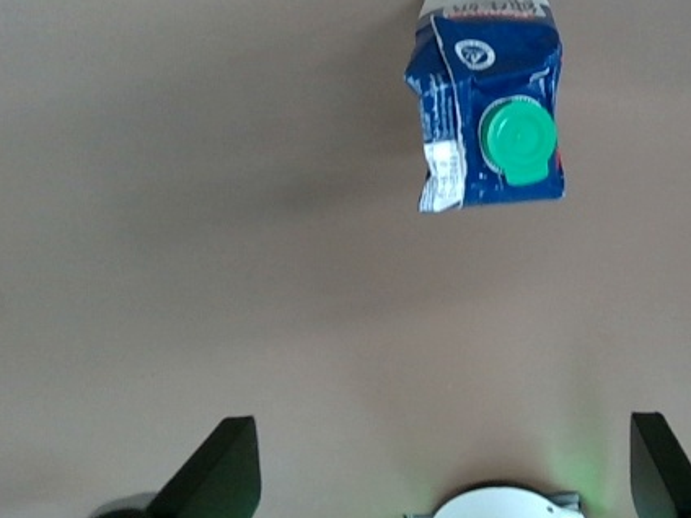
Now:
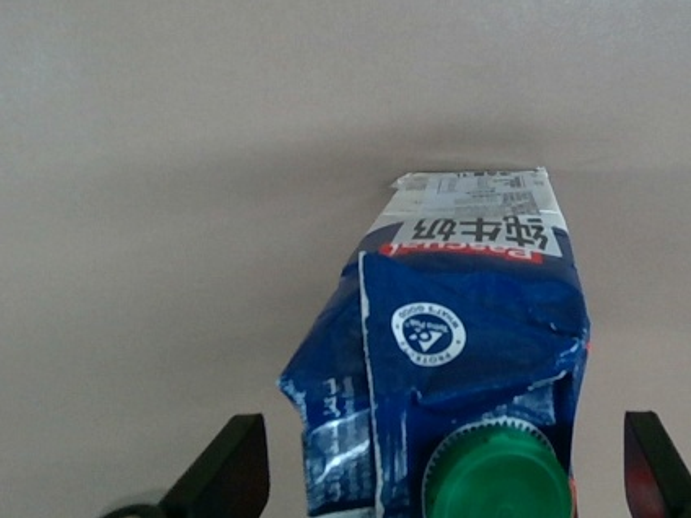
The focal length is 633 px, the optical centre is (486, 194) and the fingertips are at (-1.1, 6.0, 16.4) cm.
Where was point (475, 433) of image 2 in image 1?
[503, 102]
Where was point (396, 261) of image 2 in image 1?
[452, 20]
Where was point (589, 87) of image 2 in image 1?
out of view
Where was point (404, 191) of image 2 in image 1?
out of view
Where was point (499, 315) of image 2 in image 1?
[512, 44]
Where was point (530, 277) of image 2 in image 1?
[527, 26]
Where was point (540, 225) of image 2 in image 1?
[531, 3]
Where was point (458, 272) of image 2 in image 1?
[487, 25]
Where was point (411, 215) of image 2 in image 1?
[445, 4]
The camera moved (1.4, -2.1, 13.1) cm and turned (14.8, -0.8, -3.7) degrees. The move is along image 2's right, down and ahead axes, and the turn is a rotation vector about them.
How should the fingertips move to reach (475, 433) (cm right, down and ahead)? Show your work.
In image 1: (503, 102)
Lens distortion: small
Corrected for the turn = (503, 102) rotated by (-14.8, 0.8, 3.7) degrees = (512, 268)
Disparity in y = 268 - 433 = -165 px
Pixels from centre = 268 - 194 = 74 px
Depth = (focal length * move down - pixels from centre * move ahead) / disparity = (633 * (-2.1) - 74 * 13.1) / (-165) = (-1329.3 - 969.4) / (-165) = -2298.7 / (-165) = 13.9 cm
Right of the camera = (x - centre x) * depth / focal length = (475 - 486) * 13.9 / 633 = -0.2 cm
Down from the camera = (y - centre y) * depth / focal length = (433 - 194) * 13.9 / 633 = 5.2 cm
From the fingertips = (right, down, depth) - fingertips = (-0.2, 5.2, 13.9) - (-1.1, 6.0, 16.4) = (0.9, -0.8, -2.5) cm
If I closed now, would that point be between the fingertips? yes
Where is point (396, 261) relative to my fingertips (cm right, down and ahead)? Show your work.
In image 1: (452, 20)
Lens distortion: small
Corrected for the turn = (452, 20) rotated by (-14.8, 0.8, 3.7) degrees = (468, 186)
Disparity in y = 186 - 261 = -75 px
Pixels from centre = 186 - 194 = -8 px
Depth = (focal length * move down - pixels from centre * move ahead) / disparity = (633 * (-2.1) - (-8) * 13.1) / (-75) = (-1329.3 - (-104.8)) / (-75) = -1224.5 / (-75) = 16.3 cm
Right of the camera = (x - centre x) * depth / focal length = (396 - 486) * 16.3 / 633 = -2.3 cm
Down from the camera = (y - centre y) * depth / focal length = (261 - 194) * 16.3 / 633 = 1.7 cm
From the fingertips = (right, down, depth) - fingertips = (-2.3, 1.7, 16.3) - (-1.1, 6.0, 16.4) = (-1.2, -4.3, -0.1) cm
If I closed now, would that point be between the fingertips? no
